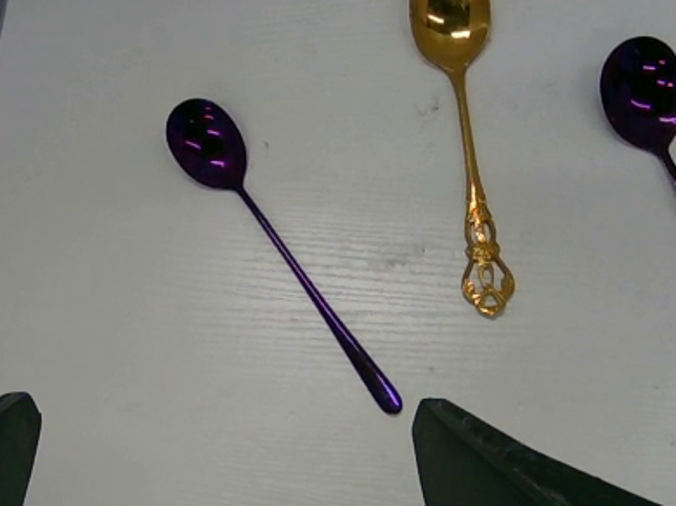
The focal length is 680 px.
> Can you see if the gold spoon at (451, 9) is left of the fingertips? (Y/N)
N
> In gripper-forward terms, how far away is the dark purple spoon at (643, 89) from the tips? Tell me briefly.
Estimated 216 mm.
> By how much, and which way, is the dark purple spoon at (643, 89) off to the side of the gripper? Tell me briefly.
About 195 mm right, I think.
> Tell me whether the jaws would still fall short of the gold spoon at (451, 9) once pushed 100 mm along their axis. (Y/N)
Y
